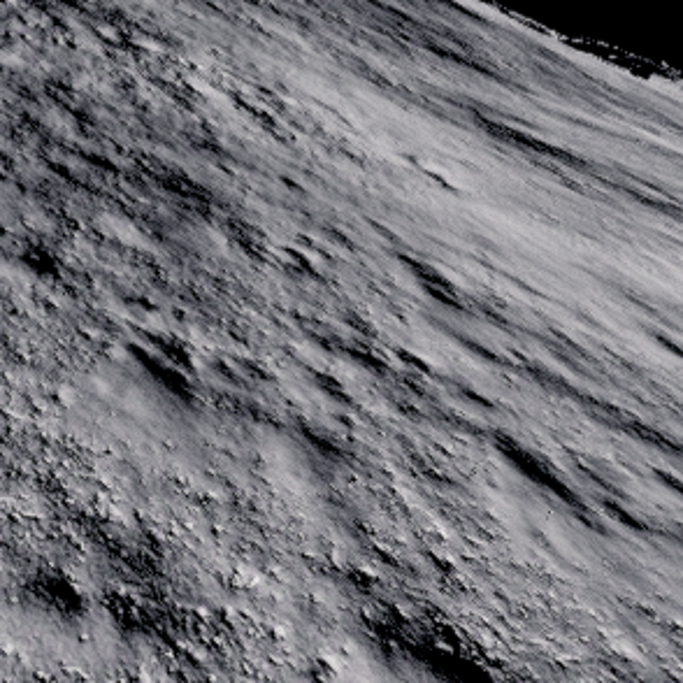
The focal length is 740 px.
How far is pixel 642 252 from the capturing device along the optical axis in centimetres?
2016

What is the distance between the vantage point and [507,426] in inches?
362

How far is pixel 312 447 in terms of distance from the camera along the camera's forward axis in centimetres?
732

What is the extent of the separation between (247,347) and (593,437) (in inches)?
170

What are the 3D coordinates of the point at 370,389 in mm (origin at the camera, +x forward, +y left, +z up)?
(8729, -272, -479)

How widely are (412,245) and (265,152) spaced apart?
419cm

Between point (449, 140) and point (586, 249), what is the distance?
8.03 metres

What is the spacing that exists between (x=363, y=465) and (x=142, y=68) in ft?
47.3

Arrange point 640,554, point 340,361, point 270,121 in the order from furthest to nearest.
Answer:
point 270,121, point 340,361, point 640,554

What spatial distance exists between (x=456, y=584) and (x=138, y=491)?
8.64 ft

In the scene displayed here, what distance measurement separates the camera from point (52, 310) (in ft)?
24.8

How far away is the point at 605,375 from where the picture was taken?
1167cm

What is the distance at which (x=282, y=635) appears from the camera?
537 centimetres

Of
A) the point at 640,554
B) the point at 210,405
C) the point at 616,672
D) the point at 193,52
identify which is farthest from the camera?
the point at 193,52

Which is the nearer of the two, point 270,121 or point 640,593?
point 640,593

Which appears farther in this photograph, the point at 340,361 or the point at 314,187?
the point at 314,187

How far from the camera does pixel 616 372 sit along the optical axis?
11.9 m

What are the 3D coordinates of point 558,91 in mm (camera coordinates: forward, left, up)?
(48695, -13774, 16290)

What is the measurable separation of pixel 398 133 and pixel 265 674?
1965 centimetres

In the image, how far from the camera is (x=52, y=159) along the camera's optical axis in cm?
1111

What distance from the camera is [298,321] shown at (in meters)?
9.49

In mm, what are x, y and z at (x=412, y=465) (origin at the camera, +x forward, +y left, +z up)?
(7735, -626, -1142)

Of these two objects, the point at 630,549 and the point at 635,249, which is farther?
the point at 635,249
